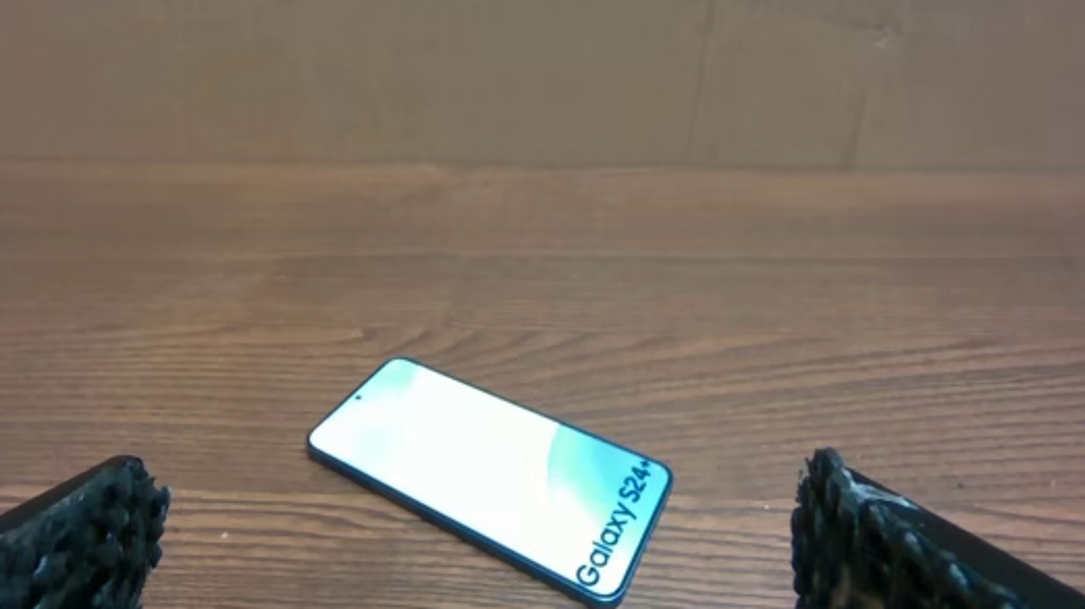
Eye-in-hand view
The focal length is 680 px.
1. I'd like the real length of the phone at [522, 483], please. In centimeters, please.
Approximately 15.7 cm.
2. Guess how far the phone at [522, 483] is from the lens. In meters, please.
I'd say 0.296 m.
